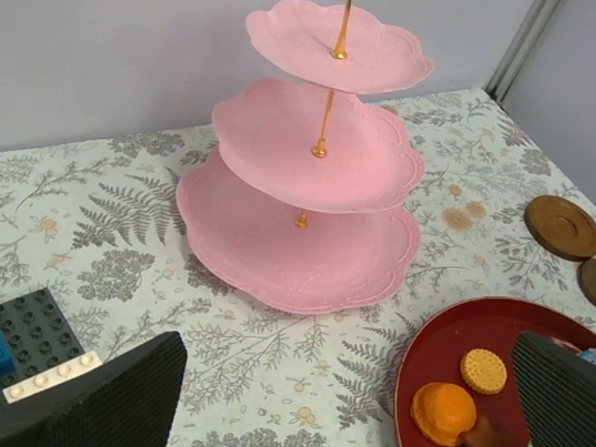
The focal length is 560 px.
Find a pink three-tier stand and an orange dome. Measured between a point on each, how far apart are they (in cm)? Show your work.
Pink three-tier stand: pixel (305, 197), depth ≈ 48.0 cm
Orange dome: pixel (444, 414), depth ≈ 49.0 cm
Offset in the image plane ≈ 22.6 cm
Depth offset = 49.0 - 48.0 = 1.0 cm
Distance = sqrt(offset in the image plane^2 + depth offset^2) = sqrt(22.6^2 + 1.0^2) = 22.6 cm
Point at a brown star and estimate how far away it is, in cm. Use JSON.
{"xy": [485, 446], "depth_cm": 48.8}
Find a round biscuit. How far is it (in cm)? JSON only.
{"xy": [483, 369], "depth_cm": 54.7}
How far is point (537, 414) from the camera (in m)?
0.131
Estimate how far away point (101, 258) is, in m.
0.517
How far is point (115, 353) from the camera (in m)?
0.465
